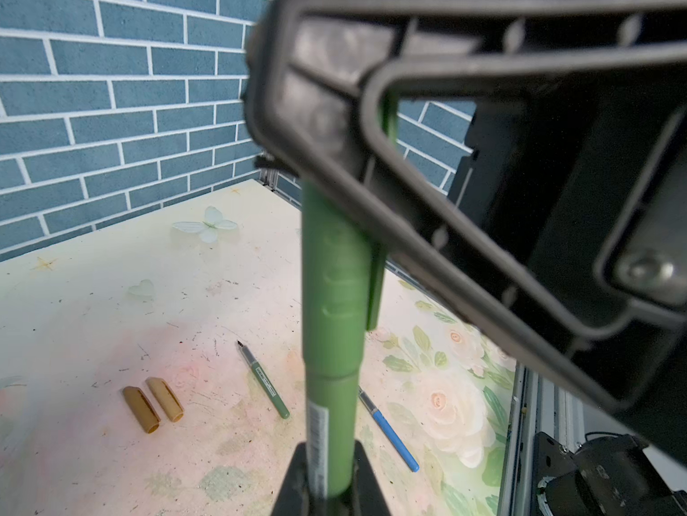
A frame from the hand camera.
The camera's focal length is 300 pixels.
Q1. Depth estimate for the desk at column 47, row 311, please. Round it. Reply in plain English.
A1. Maybe 14 inches.

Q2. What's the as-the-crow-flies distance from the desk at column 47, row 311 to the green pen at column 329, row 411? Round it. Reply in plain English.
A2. Estimated: 19 inches.

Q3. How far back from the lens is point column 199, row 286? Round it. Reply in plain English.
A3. Depth: 19 inches.

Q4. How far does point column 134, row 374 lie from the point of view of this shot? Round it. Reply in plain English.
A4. Looks like 14 inches.

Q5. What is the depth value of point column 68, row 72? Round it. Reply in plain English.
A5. Point column 68, row 72 sits about 15 inches away.

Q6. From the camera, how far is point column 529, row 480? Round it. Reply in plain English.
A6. Roughly 17 inches.

